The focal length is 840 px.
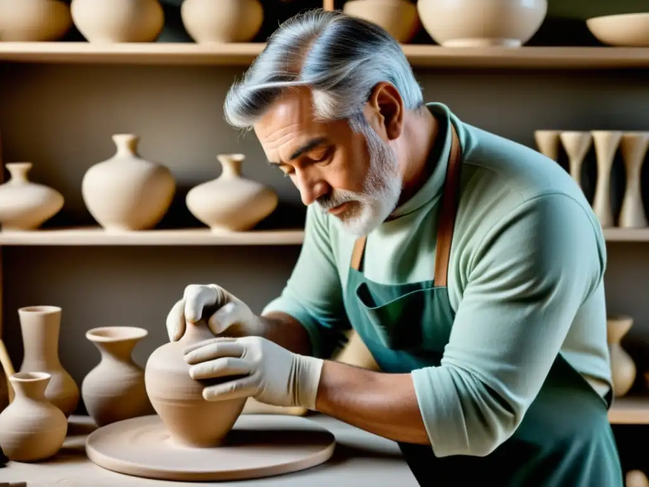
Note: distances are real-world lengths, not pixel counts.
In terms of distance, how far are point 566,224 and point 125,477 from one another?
3.10 feet

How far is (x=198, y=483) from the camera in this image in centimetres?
156

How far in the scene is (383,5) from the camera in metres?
2.25

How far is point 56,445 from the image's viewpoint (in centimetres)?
175

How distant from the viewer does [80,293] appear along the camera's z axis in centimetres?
258

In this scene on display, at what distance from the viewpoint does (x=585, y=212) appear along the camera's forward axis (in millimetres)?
1576

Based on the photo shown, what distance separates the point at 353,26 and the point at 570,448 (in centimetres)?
93

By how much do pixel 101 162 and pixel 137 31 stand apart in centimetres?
39

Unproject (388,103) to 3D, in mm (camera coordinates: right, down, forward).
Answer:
(121, -267, 1608)

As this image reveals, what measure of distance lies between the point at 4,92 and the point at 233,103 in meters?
1.19

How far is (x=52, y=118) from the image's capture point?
8.25 ft

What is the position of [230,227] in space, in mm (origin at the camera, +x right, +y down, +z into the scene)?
(-260, -45, 2330)

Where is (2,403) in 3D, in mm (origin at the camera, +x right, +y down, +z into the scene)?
(-783, 389, 2053)

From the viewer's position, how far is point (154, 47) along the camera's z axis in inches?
87.0

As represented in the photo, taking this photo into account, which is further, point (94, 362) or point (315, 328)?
point (94, 362)

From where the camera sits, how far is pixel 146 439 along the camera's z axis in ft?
5.76

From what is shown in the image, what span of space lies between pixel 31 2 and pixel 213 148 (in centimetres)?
64

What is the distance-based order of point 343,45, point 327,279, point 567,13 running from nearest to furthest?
point 343,45
point 327,279
point 567,13

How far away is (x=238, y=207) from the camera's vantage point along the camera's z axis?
2.30 m

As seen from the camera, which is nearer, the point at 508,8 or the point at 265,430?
the point at 265,430

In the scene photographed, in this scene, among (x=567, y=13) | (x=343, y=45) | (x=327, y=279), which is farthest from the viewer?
(x=567, y=13)

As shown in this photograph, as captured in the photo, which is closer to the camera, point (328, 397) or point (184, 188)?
point (328, 397)

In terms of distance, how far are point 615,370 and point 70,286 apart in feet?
5.35
